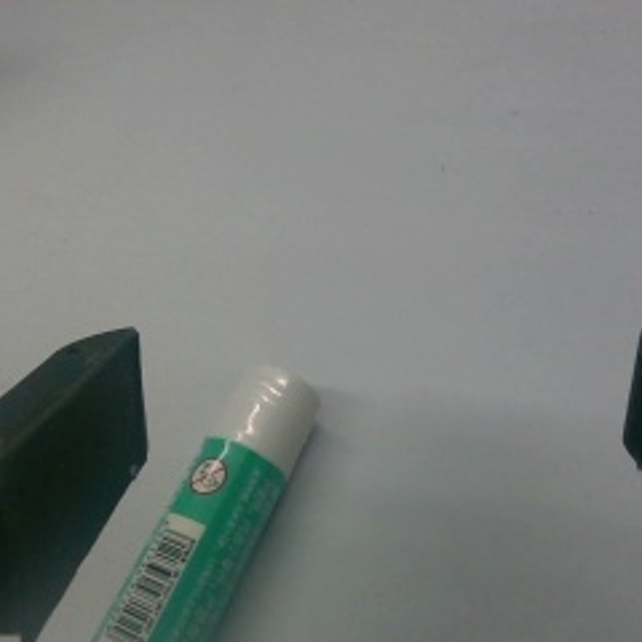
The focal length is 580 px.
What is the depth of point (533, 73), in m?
0.28
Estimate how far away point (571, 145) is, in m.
0.25
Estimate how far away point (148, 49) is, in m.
0.34
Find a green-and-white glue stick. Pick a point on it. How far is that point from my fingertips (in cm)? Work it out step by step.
Where the fingertips would meet: at (376, 354), depth ≈ 11.2 cm
Green-and-white glue stick: at (175, 595), depth ≈ 13.2 cm
Ahead = object depth - fingertip depth = 13.2 - 11.2 = 2.0 cm
Right of the fingertips ≈ -4.4 cm
Down from the fingertips ≈ 5.6 cm
Total distance = √(ahead² + right² + down²) = √(2.0² + (-4.4)² + 5.6²) = 7.4 cm
